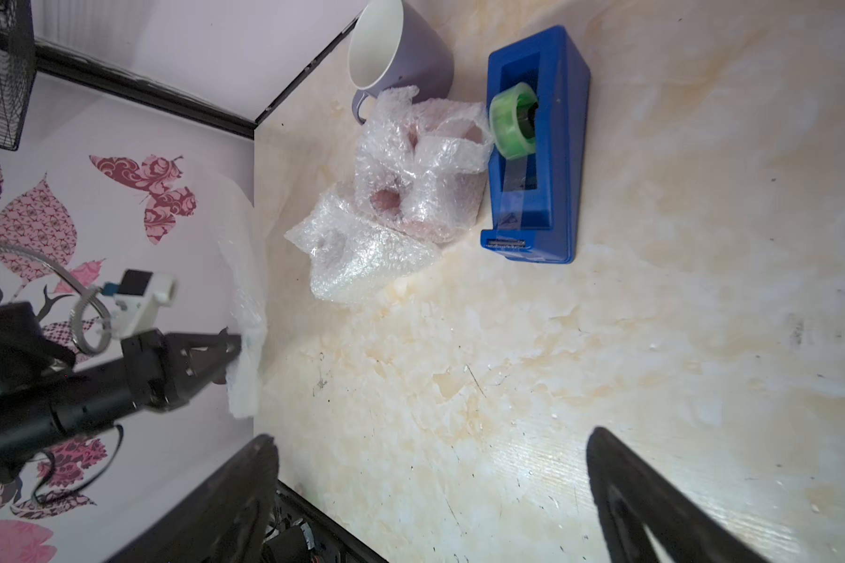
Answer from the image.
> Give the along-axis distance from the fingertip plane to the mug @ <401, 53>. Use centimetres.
28.2 cm
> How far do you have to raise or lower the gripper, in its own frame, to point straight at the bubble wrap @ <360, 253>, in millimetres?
39 mm down
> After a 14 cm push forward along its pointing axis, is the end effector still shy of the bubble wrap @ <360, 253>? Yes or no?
Yes
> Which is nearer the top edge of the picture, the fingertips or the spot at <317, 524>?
The fingertips
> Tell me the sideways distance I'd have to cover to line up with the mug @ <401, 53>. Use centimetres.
3.2 cm left
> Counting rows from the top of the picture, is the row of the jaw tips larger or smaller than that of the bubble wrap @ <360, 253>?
Larger
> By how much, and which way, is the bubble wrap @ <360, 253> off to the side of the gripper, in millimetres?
75 mm left
